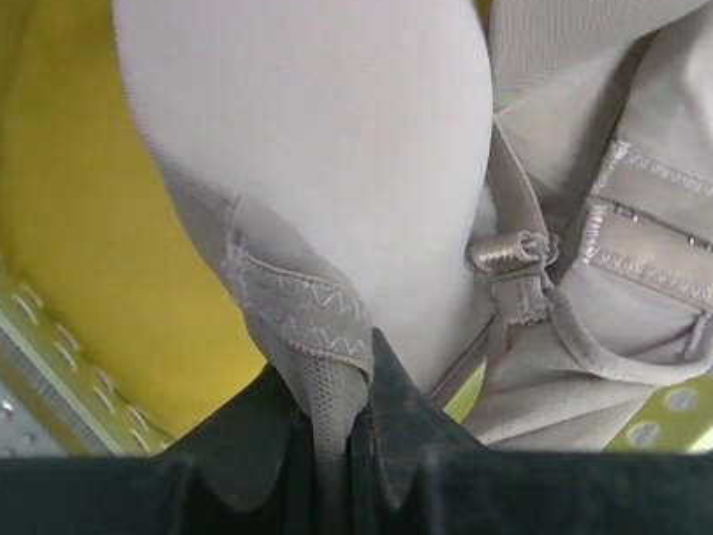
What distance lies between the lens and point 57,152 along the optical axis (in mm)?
201

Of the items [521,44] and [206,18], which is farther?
[521,44]

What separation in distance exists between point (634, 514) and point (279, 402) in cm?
7.1

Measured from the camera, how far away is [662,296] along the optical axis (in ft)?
0.548

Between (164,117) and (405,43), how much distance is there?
3.6 cm

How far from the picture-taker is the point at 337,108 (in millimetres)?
104

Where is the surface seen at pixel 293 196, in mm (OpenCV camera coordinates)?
(-8, -10, 101)

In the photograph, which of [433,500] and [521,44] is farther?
[521,44]

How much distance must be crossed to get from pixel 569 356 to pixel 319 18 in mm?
96

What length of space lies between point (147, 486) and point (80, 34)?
18.8 centimetres

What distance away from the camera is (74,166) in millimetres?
202

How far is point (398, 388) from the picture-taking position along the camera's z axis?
10.4 centimetres

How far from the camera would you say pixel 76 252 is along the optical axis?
0.205 meters

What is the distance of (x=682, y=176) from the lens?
0.547 feet

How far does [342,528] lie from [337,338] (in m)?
0.023

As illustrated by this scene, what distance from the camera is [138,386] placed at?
0.687 ft

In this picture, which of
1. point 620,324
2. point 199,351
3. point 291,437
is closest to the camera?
point 291,437

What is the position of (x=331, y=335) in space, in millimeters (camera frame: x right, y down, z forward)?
(-3, 8, 93)

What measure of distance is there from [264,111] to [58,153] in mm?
122

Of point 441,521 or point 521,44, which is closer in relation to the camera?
point 441,521

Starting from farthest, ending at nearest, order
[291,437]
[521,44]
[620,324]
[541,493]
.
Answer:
1. [620,324]
2. [521,44]
3. [291,437]
4. [541,493]

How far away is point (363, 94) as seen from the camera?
0.105m

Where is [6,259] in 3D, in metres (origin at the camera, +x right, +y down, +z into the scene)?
(-0.092, -0.002, 0.198)
